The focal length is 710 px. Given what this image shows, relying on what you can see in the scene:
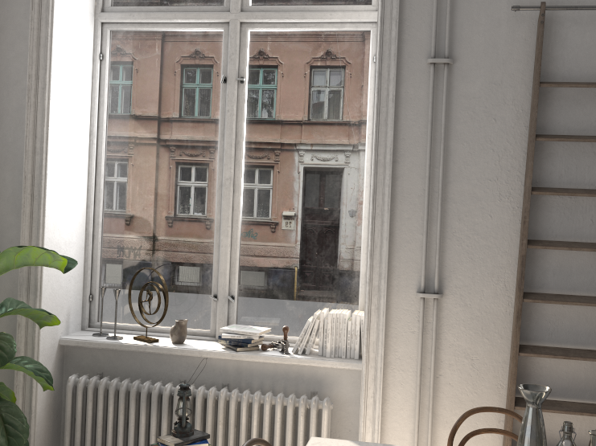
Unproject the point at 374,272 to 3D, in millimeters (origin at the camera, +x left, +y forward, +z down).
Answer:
(-386, 3600, 248)

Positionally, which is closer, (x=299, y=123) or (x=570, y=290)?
(x=570, y=290)

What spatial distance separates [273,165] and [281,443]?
157 cm

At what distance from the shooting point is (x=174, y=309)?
14.3 ft

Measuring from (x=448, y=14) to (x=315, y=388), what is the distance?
6.88 feet

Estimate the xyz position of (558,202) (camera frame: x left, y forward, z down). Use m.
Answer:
(-1.26, 3.42, -0.10)

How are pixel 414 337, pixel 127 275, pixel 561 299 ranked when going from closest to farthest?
pixel 561 299, pixel 414 337, pixel 127 275

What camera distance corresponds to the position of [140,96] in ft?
14.4

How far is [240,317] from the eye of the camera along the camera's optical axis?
4.28 metres

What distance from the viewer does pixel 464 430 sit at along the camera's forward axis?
3531 mm

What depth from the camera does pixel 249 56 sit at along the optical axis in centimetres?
424

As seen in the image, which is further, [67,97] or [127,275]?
[127,275]

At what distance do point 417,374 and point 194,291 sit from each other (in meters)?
1.50

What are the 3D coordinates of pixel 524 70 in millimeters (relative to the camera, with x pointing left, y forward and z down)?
(-1108, 3443, -746)

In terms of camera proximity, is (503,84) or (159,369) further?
(159,369)

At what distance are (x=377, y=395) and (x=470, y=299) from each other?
67 cm

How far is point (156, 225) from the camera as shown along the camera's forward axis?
4.37 meters

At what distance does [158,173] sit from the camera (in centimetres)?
437

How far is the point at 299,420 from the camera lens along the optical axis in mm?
3787

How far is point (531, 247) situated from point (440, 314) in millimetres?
554

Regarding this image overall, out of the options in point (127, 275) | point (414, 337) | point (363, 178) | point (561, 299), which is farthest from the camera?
point (127, 275)

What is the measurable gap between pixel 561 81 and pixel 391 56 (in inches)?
32.9

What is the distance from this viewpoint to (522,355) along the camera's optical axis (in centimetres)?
337
